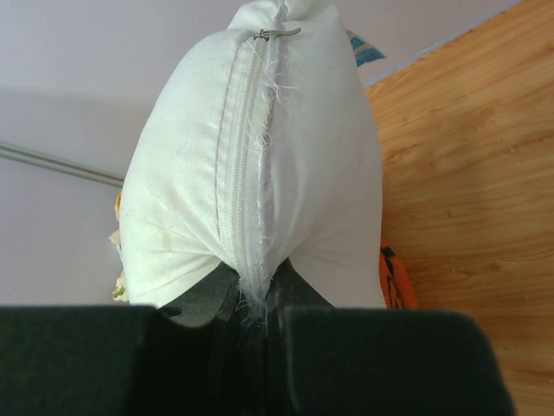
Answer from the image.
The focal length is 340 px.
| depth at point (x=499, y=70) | 43.6 centimetres |
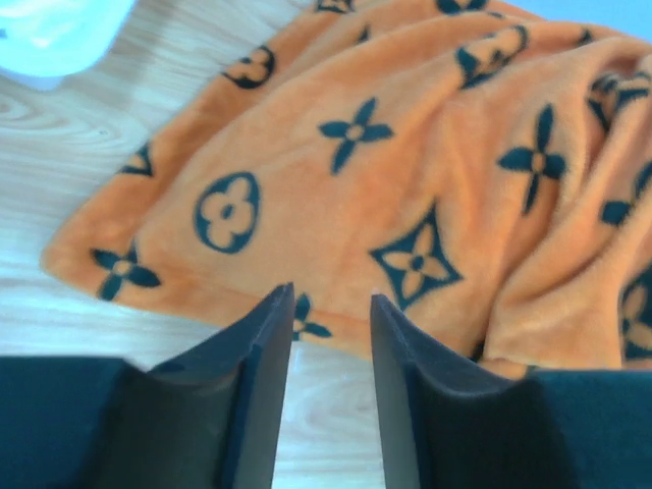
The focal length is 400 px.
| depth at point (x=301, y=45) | 37.5 centimetres |
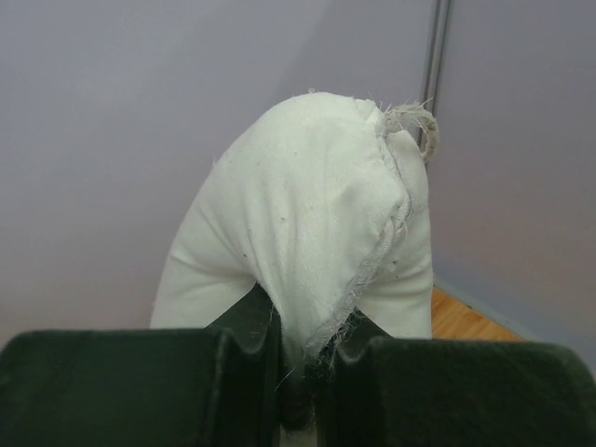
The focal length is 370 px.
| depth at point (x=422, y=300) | 13.3 centimetres |
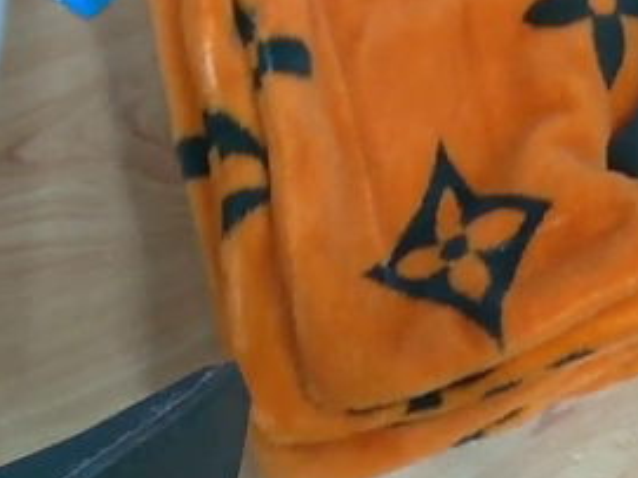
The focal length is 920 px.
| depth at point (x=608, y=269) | 27.6 centimetres |
